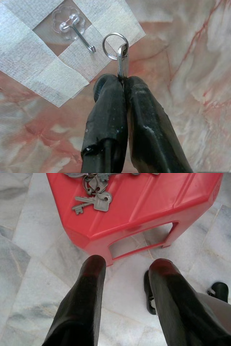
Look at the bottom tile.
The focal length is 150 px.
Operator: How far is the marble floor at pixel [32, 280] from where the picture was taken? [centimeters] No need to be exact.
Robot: 70
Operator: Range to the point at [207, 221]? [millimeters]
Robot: 620
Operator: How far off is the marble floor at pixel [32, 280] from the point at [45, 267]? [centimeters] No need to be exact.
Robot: 9
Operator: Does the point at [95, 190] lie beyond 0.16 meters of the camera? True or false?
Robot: True
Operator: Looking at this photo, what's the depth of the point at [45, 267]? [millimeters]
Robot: 689
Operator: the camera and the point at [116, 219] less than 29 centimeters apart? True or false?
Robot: True
